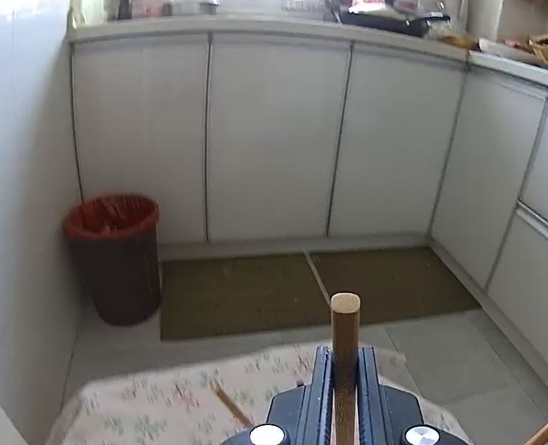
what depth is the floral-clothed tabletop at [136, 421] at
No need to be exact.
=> Depth: 50 centimeters.
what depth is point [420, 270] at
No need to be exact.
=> Depth: 134 centimeters.
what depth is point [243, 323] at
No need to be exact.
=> Depth: 108 centimeters.
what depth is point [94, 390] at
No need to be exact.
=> Depth: 54 centimeters.
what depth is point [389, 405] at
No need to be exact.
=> Depth: 9 centimeters.
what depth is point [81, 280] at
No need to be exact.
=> Depth: 110 centimeters.
